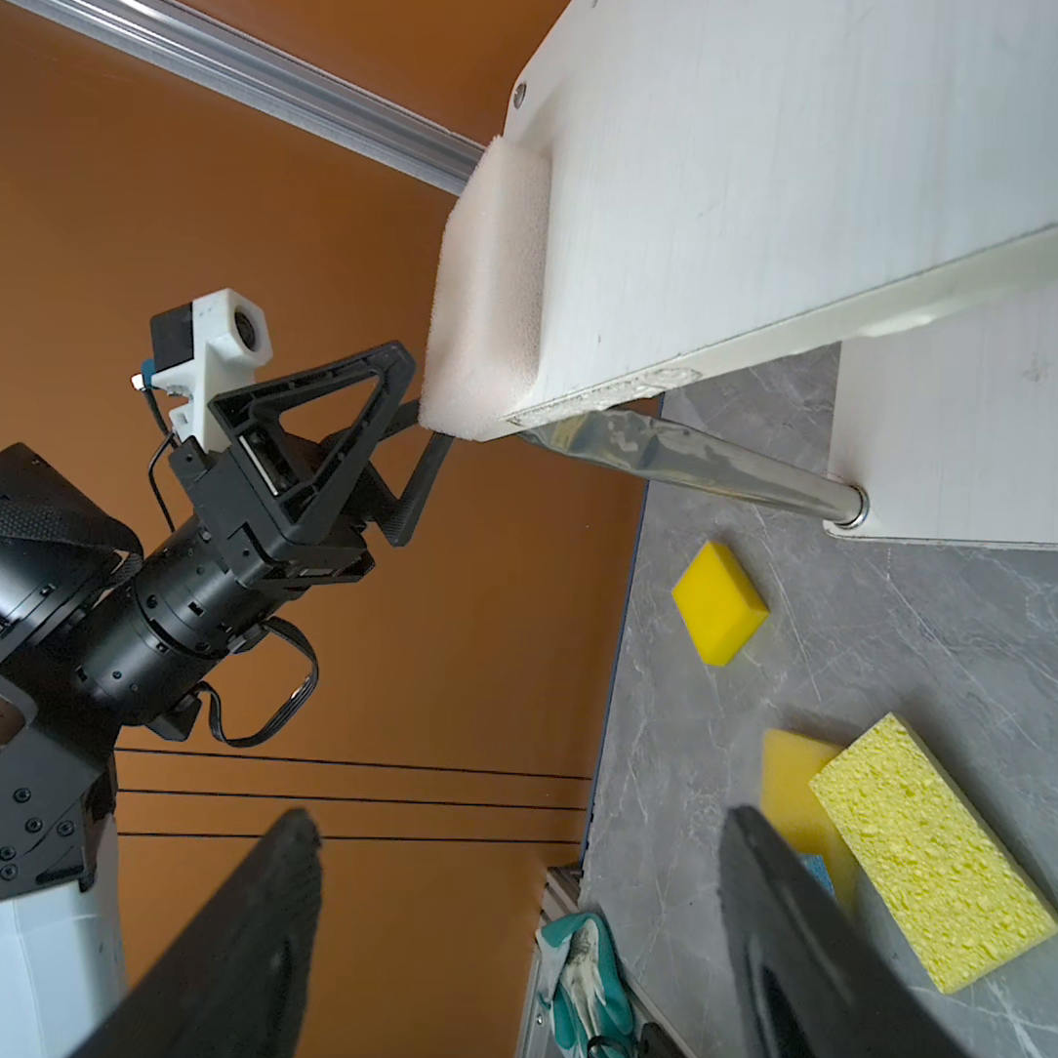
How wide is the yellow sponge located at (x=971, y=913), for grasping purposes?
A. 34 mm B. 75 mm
B
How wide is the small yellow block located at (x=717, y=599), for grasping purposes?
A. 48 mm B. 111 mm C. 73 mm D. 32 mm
C
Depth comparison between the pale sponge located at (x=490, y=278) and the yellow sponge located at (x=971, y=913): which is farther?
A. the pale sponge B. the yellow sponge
B
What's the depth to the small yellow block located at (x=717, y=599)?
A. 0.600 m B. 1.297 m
A
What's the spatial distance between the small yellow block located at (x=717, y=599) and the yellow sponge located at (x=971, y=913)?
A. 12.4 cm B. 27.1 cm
B
